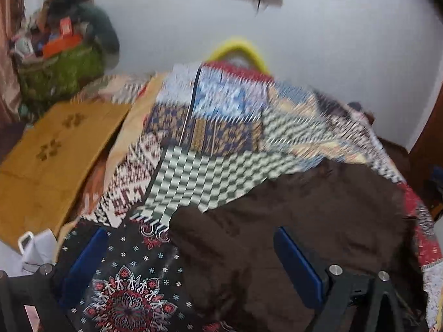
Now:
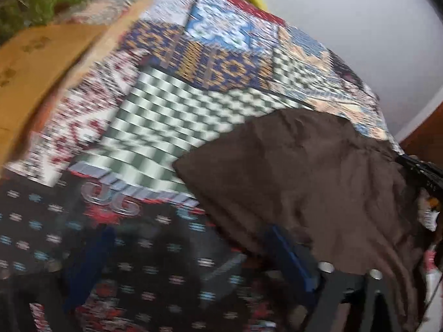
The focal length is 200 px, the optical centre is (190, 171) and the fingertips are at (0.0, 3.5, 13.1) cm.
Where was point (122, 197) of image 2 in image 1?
[162, 232]
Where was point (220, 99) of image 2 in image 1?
[222, 163]
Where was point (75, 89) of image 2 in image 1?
[122, 166]
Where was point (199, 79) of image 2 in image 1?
[205, 149]
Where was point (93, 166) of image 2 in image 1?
[142, 215]
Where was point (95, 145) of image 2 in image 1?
[141, 203]
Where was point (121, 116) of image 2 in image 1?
[154, 183]
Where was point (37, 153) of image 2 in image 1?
[102, 208]
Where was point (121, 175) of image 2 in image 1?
[160, 220]
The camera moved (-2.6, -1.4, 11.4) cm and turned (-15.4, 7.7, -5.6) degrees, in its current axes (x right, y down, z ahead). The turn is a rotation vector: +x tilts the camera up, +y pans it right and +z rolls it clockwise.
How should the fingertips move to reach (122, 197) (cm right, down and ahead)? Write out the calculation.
Match in image 1: (162, 232)
Lens distortion: too large to triangulate
Estimated depth ≈ 14.6 cm
Right of the camera ≈ -5.2 cm
Down from the camera ≈ 2.0 cm
From the fingertips = (right, down, depth) − fingertips = (-5.2, 2.0, 14.6) − (0.0, 3.5, 13.1) = (-5.2, -1.5, 1.5) cm
Between the fingers? no
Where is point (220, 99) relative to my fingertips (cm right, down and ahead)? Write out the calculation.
Match in image 1: (222, 163)
Lens distortion: too large to triangulate
Estimated depth ≈ 27.0 cm
Right of the camera ≈ 4.3 cm
Down from the camera ≈ -10.3 cm
From the fingertips = (right, down, depth) − fingertips = (4.3, -10.3, 27.0) − (0.0, 3.5, 13.1) = (4.3, -13.8, 13.9) cm
Between the fingers? no
